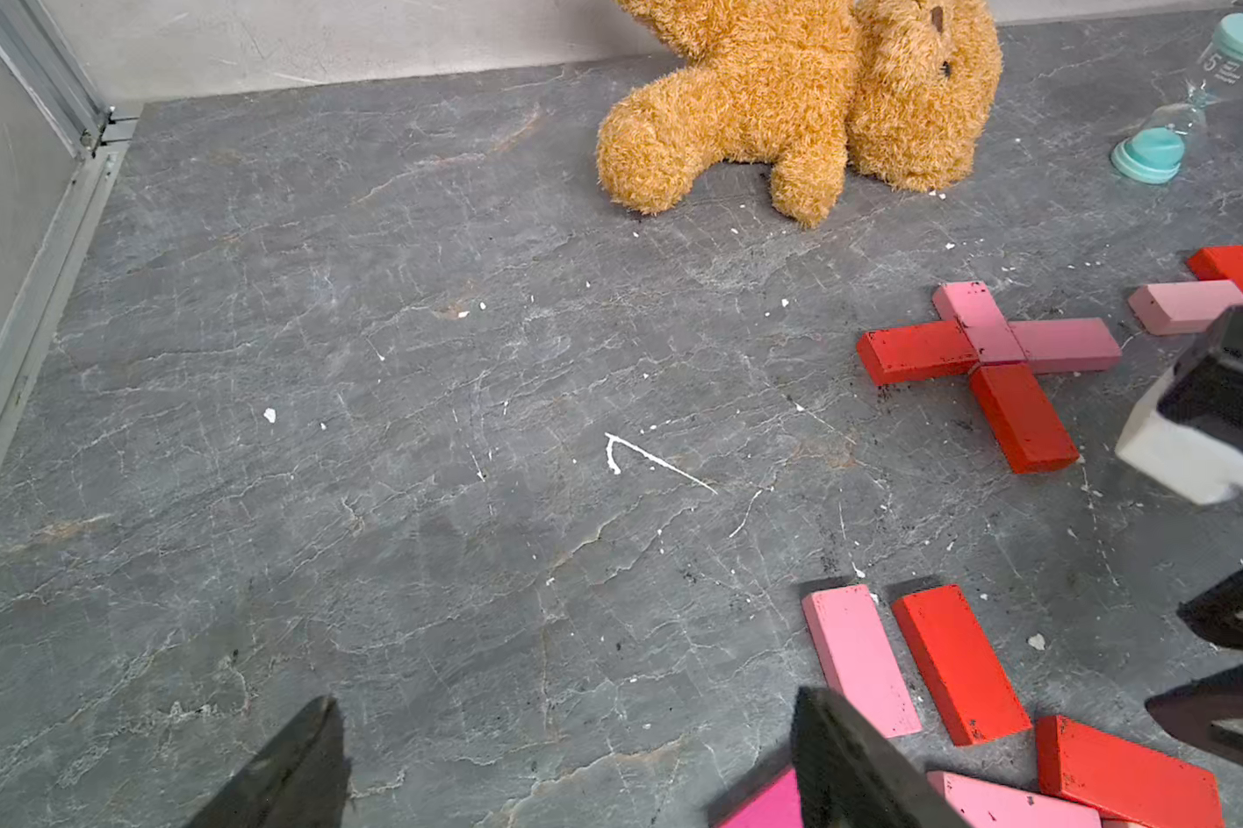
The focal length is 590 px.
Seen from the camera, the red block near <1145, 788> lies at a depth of 0.242 metres.
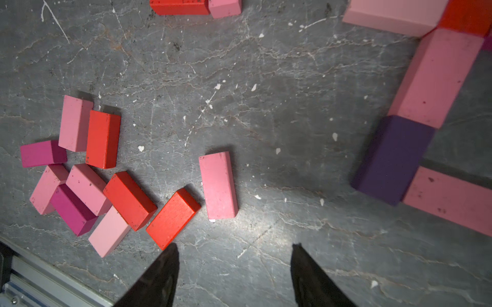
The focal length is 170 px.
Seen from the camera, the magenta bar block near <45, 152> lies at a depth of 0.220 metres.
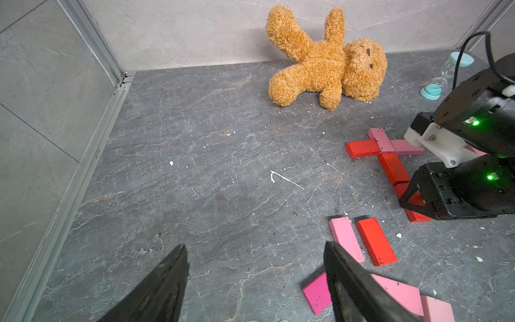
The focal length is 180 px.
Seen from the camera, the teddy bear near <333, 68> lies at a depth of 0.427 metres.
